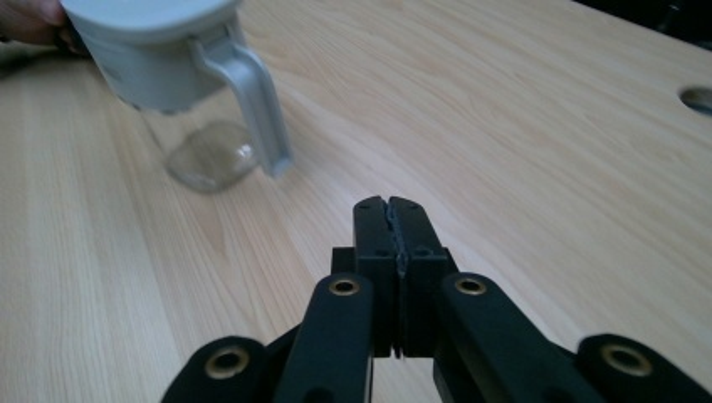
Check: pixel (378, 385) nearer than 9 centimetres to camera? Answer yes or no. no
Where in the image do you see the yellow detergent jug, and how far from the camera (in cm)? not visible
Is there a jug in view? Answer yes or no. yes
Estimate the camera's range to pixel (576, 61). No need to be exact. 36 centimetres
